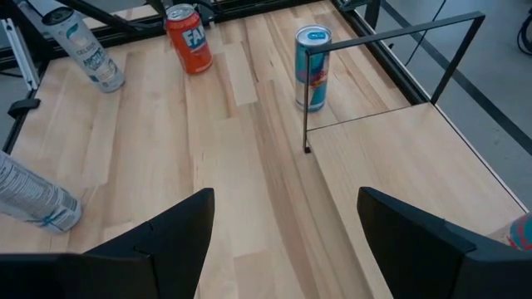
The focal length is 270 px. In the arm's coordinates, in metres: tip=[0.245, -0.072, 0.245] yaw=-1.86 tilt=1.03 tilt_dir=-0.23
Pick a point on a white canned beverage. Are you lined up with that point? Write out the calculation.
White canned beverage: at (36, 200)
Where the gripper would land, going straight down: below the picture
Error right in the picture ≈ -0.313 m
Error up in the picture ≈ 0.105 m
Picture right, in the arm's axes = (cos(yaw), sin(yaw)) = (cos(-1.86), sin(-1.86)) = (-0.285, -0.958)
Picture up, in the arm's axes = (-sin(yaw), cos(yaw)) = (0.958, -0.285)
Move = error right × picture right + error up × picture up = -0.313 × (-0.285, -0.958) + 0.105 × (0.958, -0.285) = (0.190, 0.270) m
Goal = tip + move = (0.245, -0.072) + (0.190, 0.270) = (0.435, 0.198) m
Distance to move = √(0.190² + 0.270²) = 0.330 m
Lined up (within 0.02 m)? 0.330 ≥ 0.02, so no
